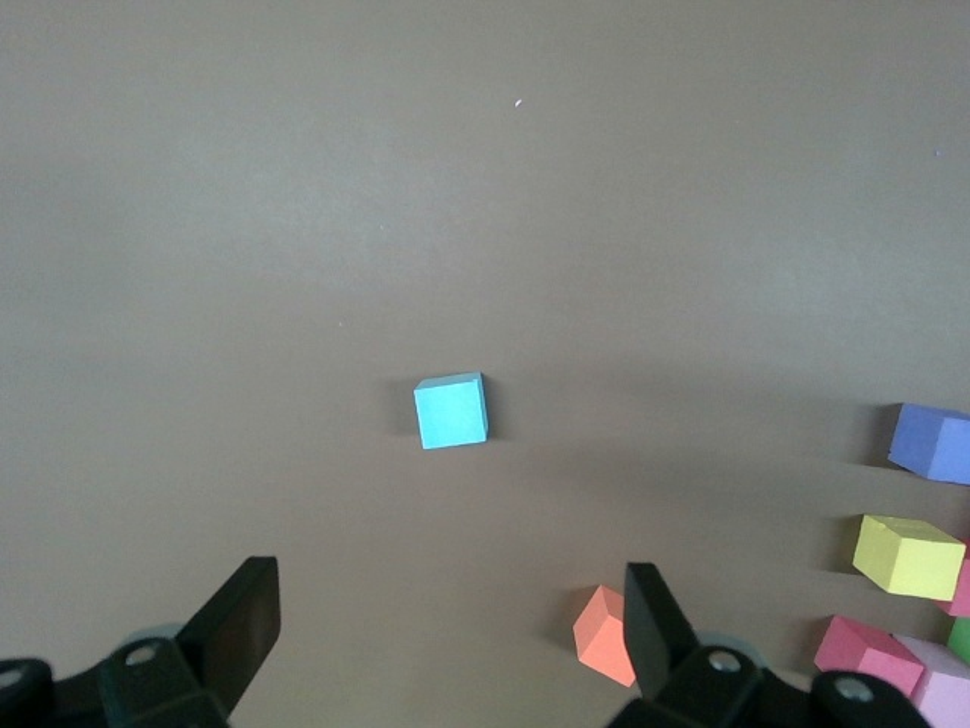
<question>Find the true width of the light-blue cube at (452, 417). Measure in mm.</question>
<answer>about 65mm</answer>
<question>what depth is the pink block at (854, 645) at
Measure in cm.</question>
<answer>about 59.7cm</answer>
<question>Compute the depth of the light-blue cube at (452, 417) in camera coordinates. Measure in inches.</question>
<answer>about 22.1in</answer>
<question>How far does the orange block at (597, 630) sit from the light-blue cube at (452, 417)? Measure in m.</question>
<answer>about 0.262m</answer>
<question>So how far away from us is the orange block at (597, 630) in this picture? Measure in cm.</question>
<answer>about 58.9cm</answer>
